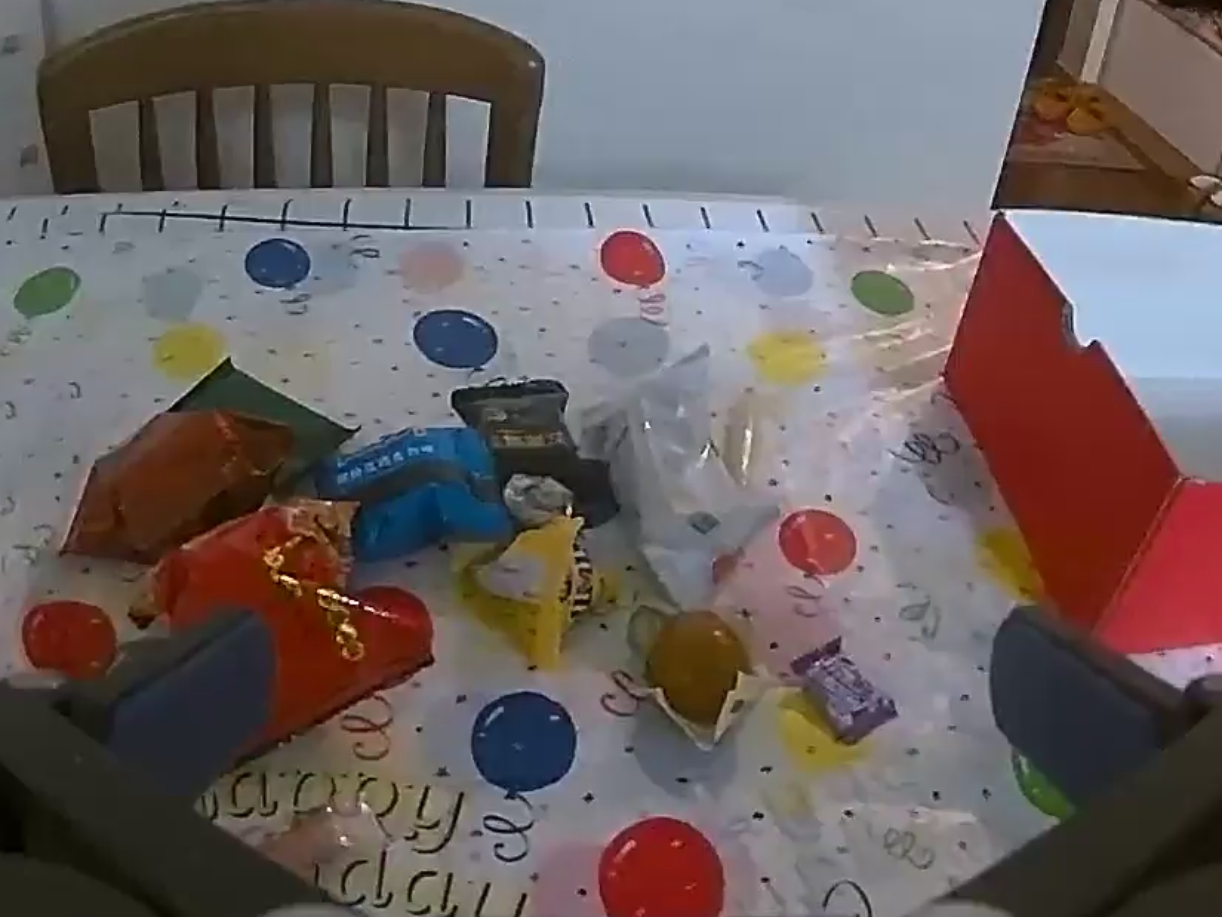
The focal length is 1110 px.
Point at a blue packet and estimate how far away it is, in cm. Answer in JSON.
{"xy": [428, 483], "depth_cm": 44.2}
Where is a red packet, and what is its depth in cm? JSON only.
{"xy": [280, 563], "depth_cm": 36.5}
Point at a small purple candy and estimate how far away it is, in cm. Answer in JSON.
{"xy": [840, 691], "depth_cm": 41.2}
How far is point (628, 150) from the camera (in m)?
1.418
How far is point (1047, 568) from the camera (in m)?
0.476
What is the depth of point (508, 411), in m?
0.500
